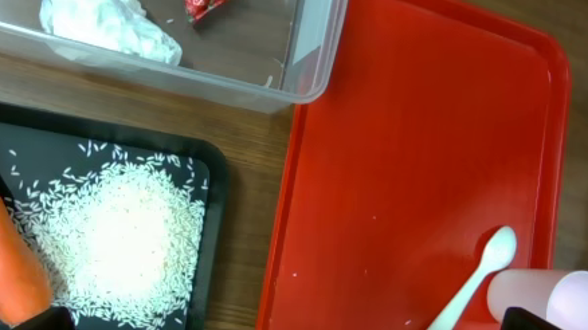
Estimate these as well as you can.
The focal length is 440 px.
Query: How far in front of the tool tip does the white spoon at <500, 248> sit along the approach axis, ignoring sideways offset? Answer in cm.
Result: 28.9 cm.
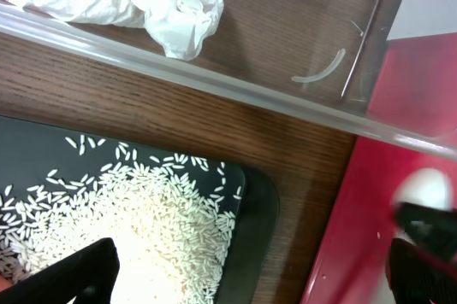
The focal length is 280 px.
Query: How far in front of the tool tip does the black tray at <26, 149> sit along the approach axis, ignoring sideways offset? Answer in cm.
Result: 6.3 cm.
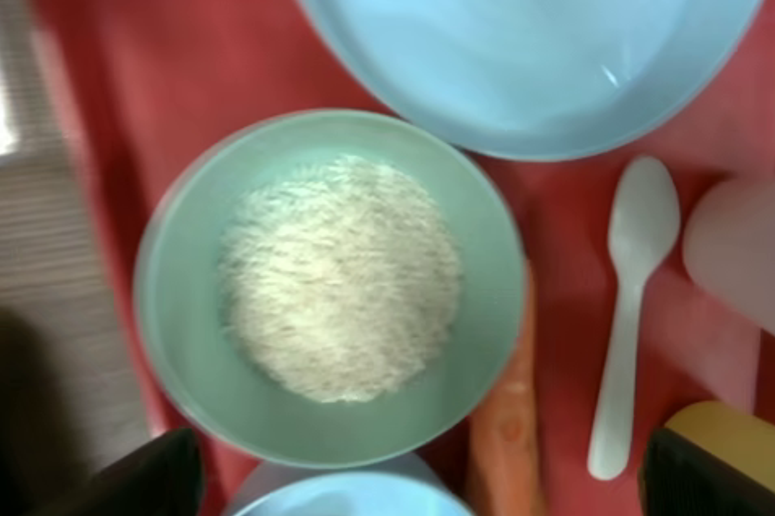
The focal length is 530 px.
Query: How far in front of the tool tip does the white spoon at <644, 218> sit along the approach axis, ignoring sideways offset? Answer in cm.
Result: 14.4 cm.
